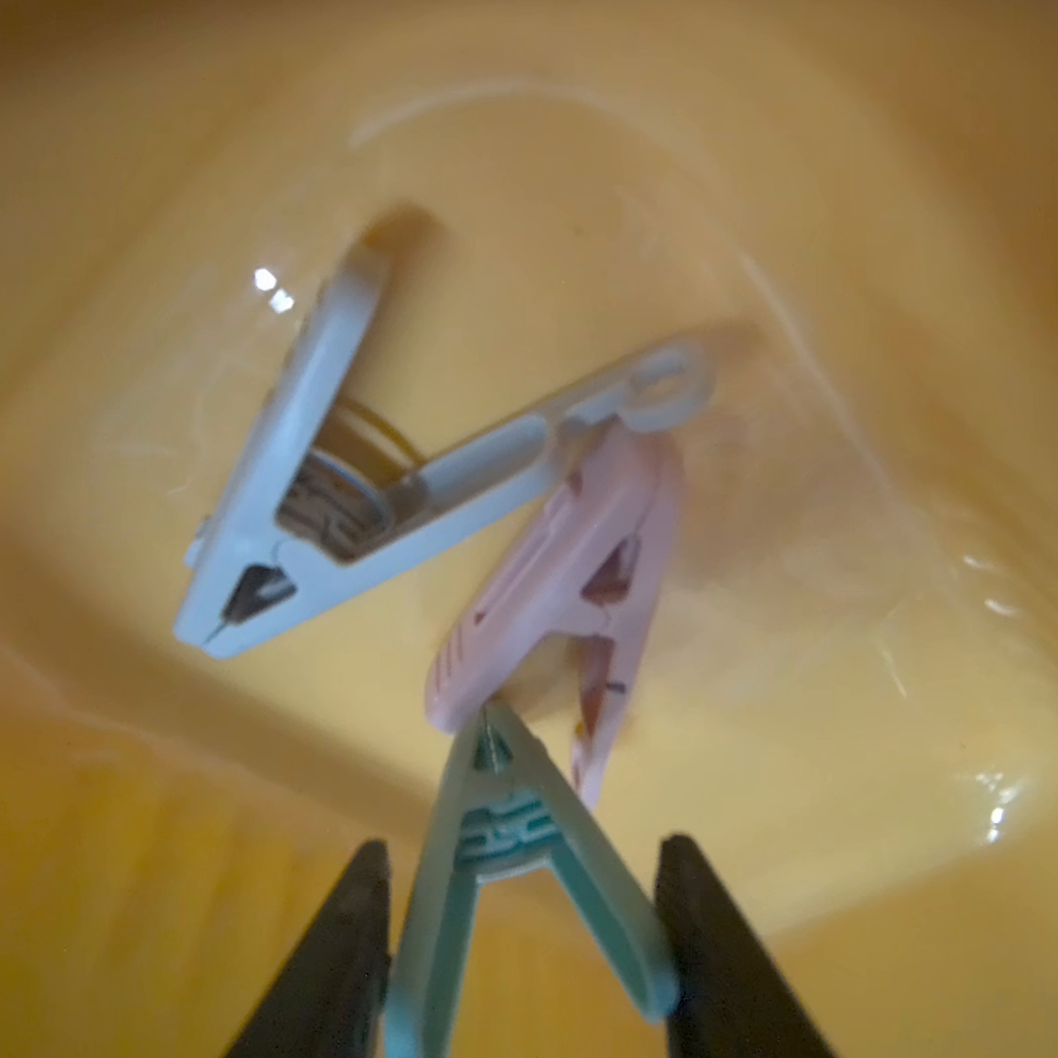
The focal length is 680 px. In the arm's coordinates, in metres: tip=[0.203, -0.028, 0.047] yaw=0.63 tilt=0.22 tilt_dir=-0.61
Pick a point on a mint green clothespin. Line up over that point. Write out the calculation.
Mint green clothespin: pixel (512, 823)
Where the gripper would land: (527, 836)
Gap right in the picture ≈ -0.002 m
Gap up in the picture ≈ 0.003 m
Picture right, in the arm's axes = (cos(yaw), sin(yaw)) = (cos(0.63), sin(0.63)) = (0.808, 0.589)
Picture up, in the arm's axes = (-sin(yaw), cos(yaw)) = (-0.589, 0.808)
Move = gap right × picture right + gap up × picture up = -0.002 × (0.808, 0.589) + 0.003 × (-0.589, 0.808) = (-0.003, 0.001) m
Goal = tip + move = (0.203, -0.028) + (-0.003, 0.001) = (0.200, -0.027) m
Distance to move = √((-0.003)² + 0.001²) = 0.003 m
Lined up already (within 0.02 m)? 0.003 < 0.02, so yes
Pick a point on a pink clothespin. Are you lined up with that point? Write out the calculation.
Pink clothespin: pixel (579, 579)
Where the gripper would land: (527, 836)
Gap right in the picture ≈ 0.009 m
Gap up in the picture ≈ 0.027 m
Picture right, in the arm's axes = (cos(yaw), sin(yaw)) = (cos(0.63), sin(0.63)) = (0.808, 0.589)
Picture up, in the arm's axes = (-sin(yaw), cos(yaw)) = (-0.589, 0.808)
Move = gap right × picture right + gap up × picture up = 0.009 × (0.808, 0.589) + 0.027 × (-0.589, 0.808) = (-0.009, 0.027) m
Goal = tip + move = (0.203, -0.028) + (-0.009, 0.027) = (0.194, -0.001) m
Distance to move = √((-0.009)² + 0.027²) = 0.028 m
Lined up (within 0.02 m)? 0.028 ≥ 0.02, so no
